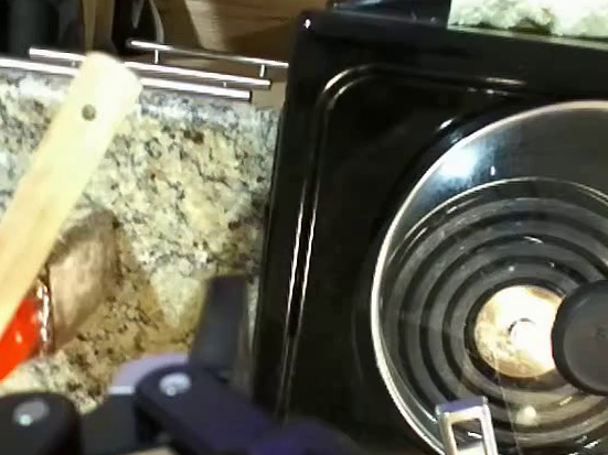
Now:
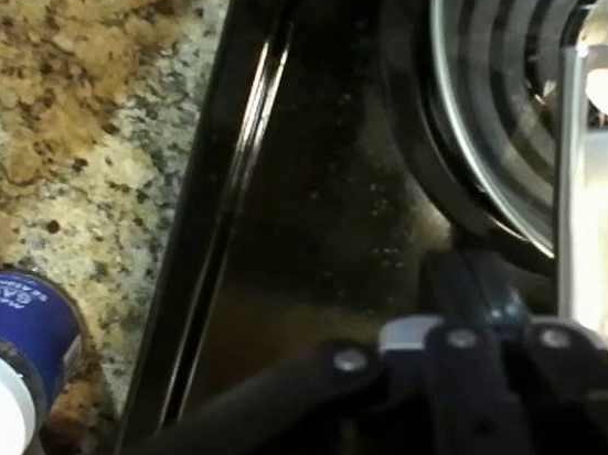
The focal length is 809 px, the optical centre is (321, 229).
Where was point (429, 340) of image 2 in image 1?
on the gripper
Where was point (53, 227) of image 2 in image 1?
out of view
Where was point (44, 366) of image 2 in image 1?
out of view
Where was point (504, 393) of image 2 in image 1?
on the gripper
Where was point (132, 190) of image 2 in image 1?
hidden
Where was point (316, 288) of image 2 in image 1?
out of view
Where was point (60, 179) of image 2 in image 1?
hidden
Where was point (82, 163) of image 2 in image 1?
hidden
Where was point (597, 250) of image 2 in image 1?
out of view
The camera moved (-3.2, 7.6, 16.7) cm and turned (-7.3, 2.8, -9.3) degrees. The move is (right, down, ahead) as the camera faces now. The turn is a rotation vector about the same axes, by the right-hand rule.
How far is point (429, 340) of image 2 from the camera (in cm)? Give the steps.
In image 1: it moves with the camera, so can't triangulate
Estimated depth ≈ 12.7 cm
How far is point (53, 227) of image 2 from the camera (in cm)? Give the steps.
In image 1: out of view, so can't triangulate
Estimated depth ≈ 37.9 cm
